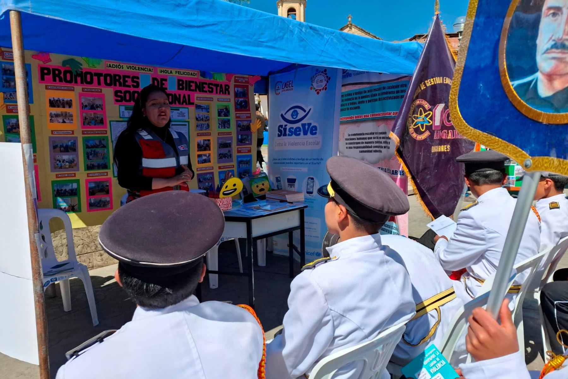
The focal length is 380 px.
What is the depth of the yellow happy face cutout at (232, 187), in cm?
351.0
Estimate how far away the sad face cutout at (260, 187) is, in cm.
429.7
